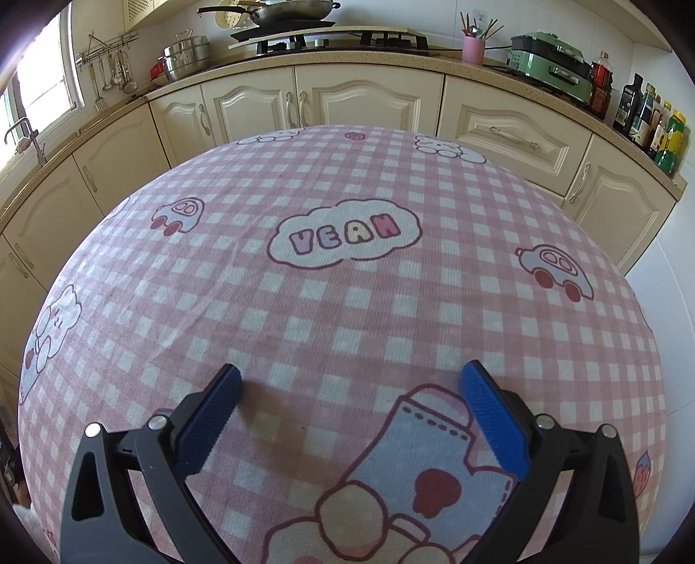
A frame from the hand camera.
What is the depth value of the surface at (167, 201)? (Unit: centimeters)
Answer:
20.1 cm.
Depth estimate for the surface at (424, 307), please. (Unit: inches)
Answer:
5.2 in.
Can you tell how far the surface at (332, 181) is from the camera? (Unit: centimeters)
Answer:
20.0 cm.
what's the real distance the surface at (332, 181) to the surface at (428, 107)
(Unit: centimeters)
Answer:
53.5 cm.
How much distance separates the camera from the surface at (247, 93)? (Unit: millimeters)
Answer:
628 mm.
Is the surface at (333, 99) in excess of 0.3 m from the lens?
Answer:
Yes.
